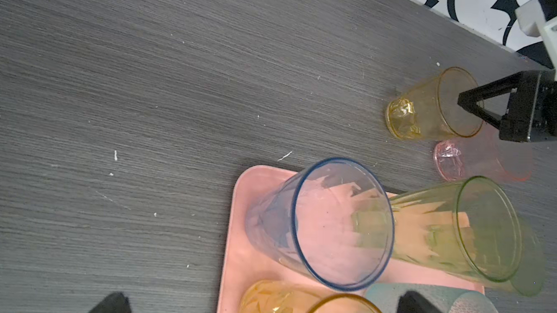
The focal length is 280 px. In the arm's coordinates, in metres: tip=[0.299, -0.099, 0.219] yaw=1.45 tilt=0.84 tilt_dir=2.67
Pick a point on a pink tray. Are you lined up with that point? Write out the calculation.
Pink tray: pixel (249, 267)
Going straight down, the gripper lands at: (184, 268)
Gap right in the image ~ 0.068 m
Gap up in the image ~ -0.001 m
Image right, in the arm's axes = (cos(yaw), sin(yaw)) = (cos(1.45), sin(1.45)) = (0.121, 0.993)
Image up, in the arm's axes = (-sin(yaw), cos(yaw)) = (-0.993, 0.121)
Move = gap right * image right + gap up * image up = 0.068 * (0.121, 0.993) + (-0.001) * (-0.993, 0.121) = (0.009, 0.067) m
New position = tip + move = (0.299, -0.099) + (0.009, 0.067) = (0.308, -0.032) m
Distance to move = sqrt(0.009**2 + 0.067**2) = 0.068 m
Lined up (within 0.02 m)? 0.068 >= 0.02, so no
